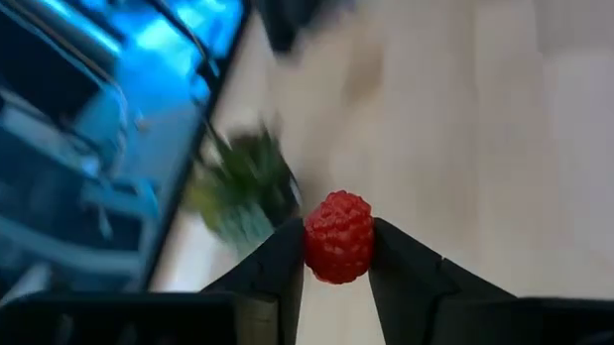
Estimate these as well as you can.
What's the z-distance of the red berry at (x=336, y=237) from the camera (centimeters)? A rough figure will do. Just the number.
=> 9
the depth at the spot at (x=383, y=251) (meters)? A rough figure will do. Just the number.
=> 0.09
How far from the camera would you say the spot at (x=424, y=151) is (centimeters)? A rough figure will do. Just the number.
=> 28
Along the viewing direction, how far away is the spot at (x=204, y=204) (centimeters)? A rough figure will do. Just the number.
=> 31
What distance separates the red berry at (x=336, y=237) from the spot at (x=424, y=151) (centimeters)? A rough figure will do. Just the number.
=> 22
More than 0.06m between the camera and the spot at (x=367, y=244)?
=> yes
